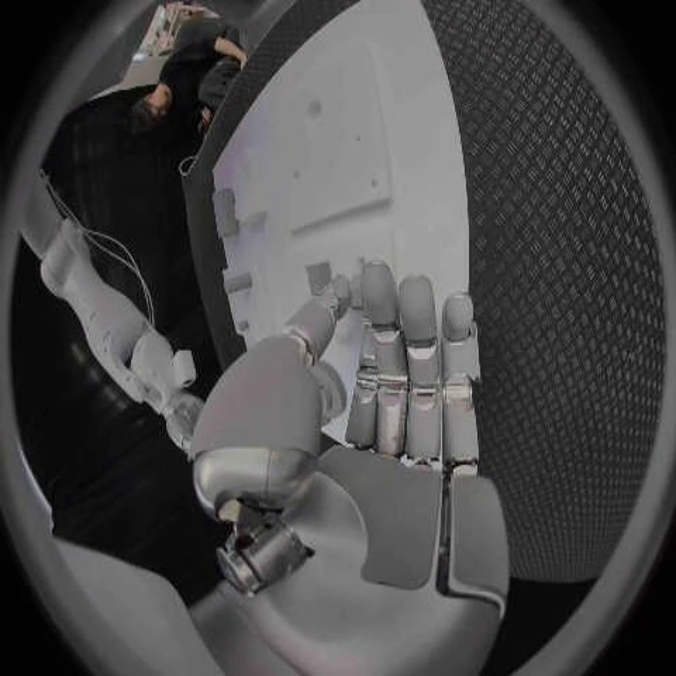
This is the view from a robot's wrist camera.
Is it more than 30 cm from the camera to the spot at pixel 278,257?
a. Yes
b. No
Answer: b. No
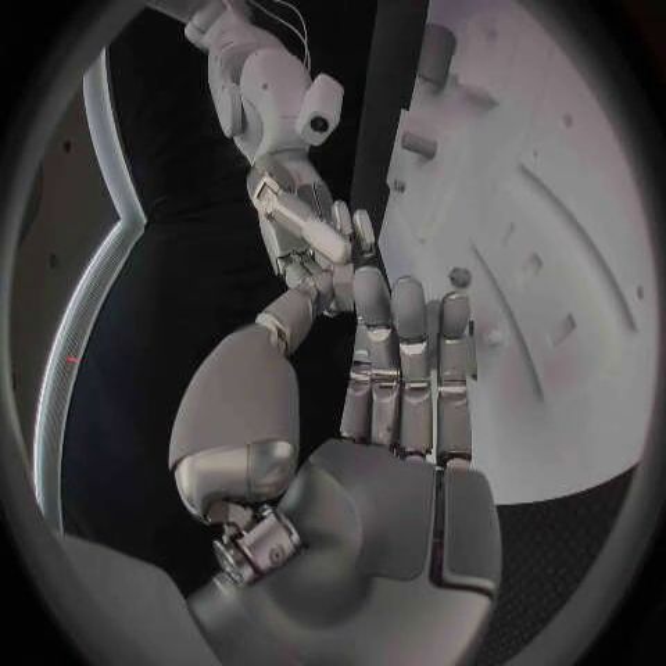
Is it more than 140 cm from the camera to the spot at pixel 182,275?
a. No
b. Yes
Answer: a. No
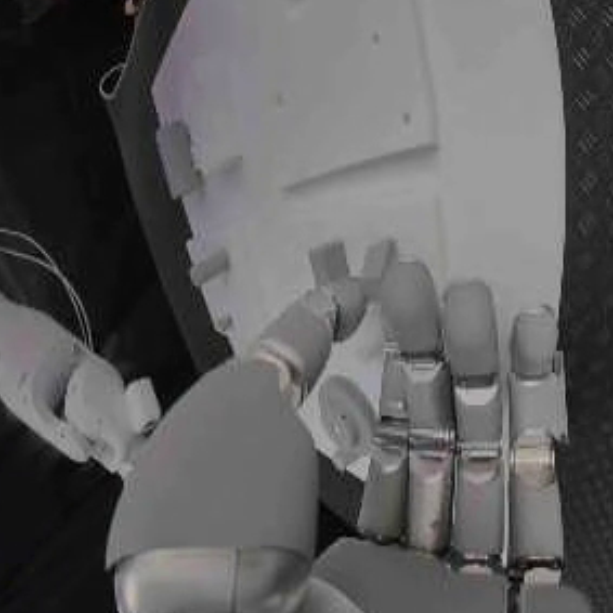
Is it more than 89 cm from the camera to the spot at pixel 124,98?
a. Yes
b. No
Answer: b. No
